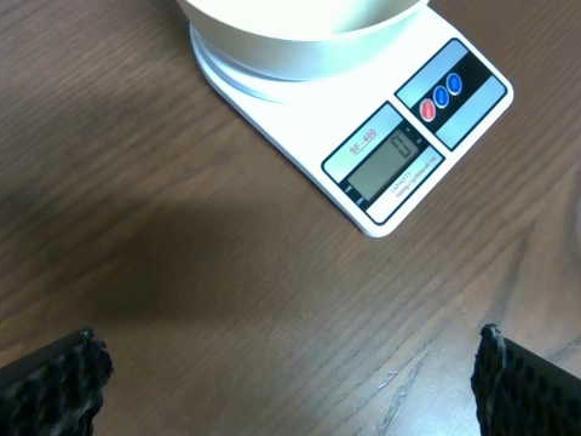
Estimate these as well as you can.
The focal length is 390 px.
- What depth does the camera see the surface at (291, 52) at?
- 19.2 cm
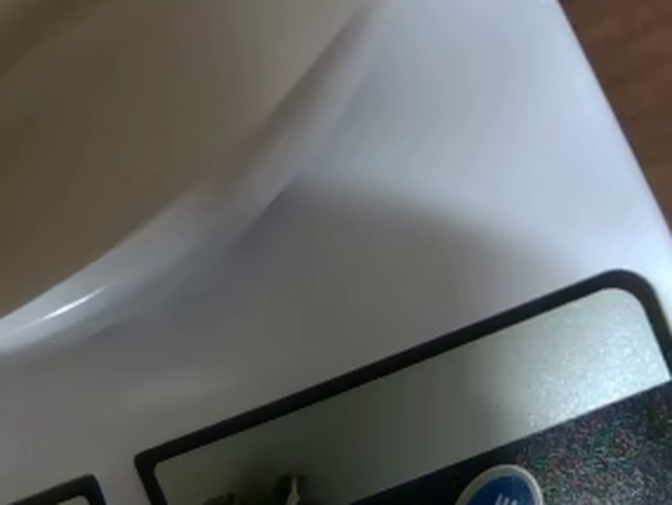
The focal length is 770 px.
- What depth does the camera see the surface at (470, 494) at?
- 9.4 cm
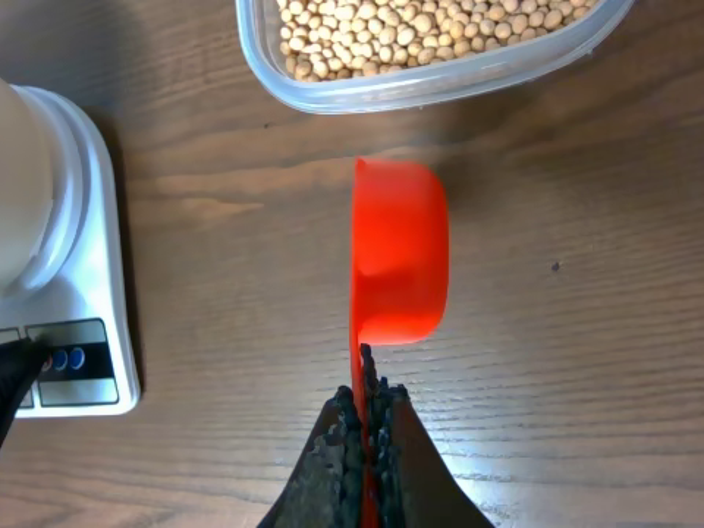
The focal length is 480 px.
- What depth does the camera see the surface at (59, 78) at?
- 33.5 cm
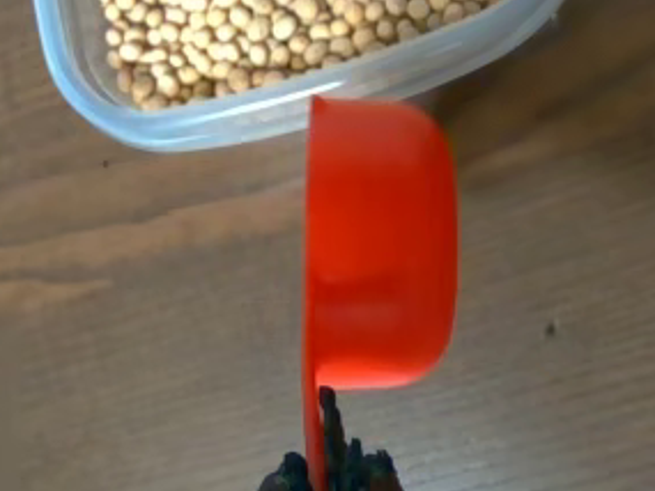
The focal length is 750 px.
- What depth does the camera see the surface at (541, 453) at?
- 24.7 cm
